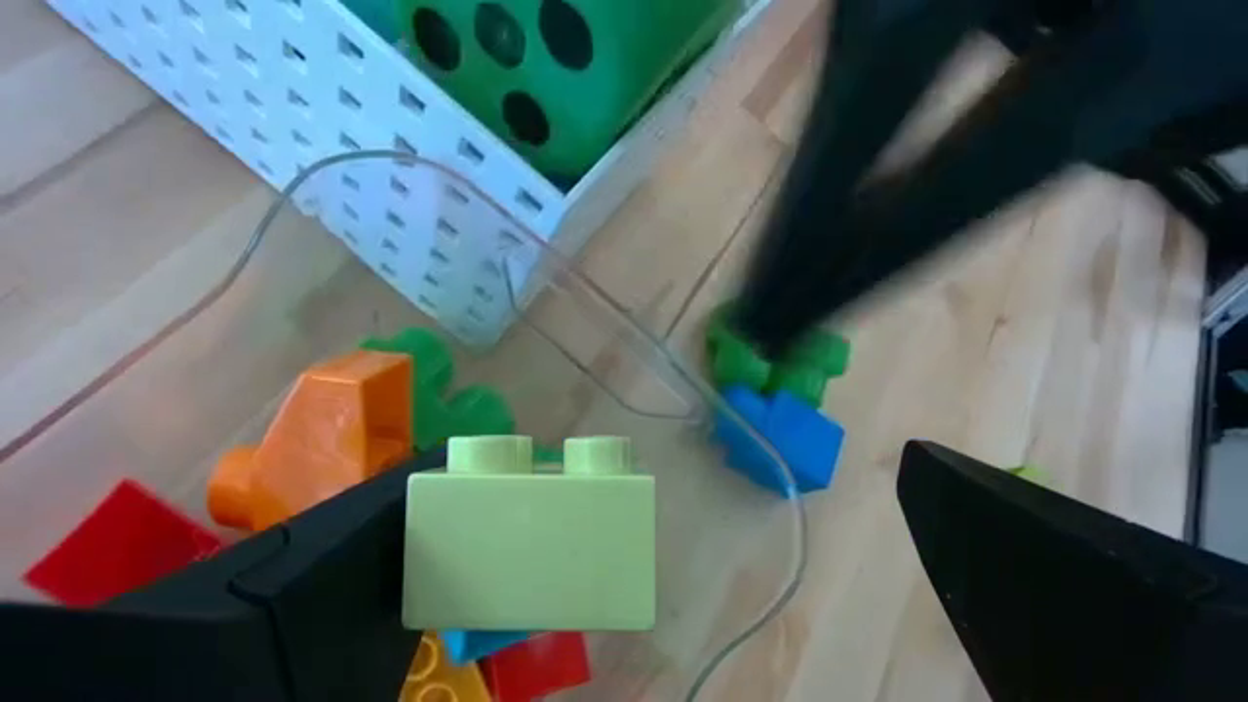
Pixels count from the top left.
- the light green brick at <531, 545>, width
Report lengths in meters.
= 0.03
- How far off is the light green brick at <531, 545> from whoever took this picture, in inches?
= 3
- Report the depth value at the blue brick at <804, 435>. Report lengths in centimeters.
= 28
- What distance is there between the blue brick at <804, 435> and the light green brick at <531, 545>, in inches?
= 9
